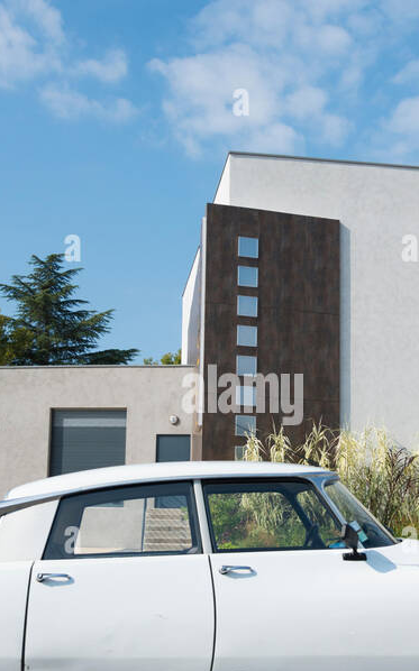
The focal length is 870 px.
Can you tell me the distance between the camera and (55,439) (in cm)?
2339

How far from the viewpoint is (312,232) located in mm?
21052

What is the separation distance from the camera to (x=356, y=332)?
69.0ft

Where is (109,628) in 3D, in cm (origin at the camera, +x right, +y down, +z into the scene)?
(-48, 140, 401)

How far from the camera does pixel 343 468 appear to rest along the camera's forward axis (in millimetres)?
16639

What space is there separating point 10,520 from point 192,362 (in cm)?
2083

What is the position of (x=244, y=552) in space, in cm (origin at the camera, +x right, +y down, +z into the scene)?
(17, 108, 421)

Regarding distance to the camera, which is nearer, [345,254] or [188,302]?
[345,254]

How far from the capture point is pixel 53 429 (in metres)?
23.4

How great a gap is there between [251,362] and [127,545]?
51.7ft

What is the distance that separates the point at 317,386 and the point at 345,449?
11.5 ft

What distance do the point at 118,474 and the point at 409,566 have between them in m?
1.57

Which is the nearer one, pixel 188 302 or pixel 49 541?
pixel 49 541

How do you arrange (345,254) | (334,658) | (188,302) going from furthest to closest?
1. (188,302)
2. (345,254)
3. (334,658)

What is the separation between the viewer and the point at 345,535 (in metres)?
4.20

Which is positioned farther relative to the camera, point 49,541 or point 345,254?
point 345,254

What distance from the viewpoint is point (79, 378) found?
2366 cm

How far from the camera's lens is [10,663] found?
401 cm

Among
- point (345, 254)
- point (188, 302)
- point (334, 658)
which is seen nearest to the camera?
point (334, 658)

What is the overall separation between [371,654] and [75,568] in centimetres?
149

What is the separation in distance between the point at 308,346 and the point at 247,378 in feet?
5.66

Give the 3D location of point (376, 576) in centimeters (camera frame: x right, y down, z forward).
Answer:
(82, 118, 413)

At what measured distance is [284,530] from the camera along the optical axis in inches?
172
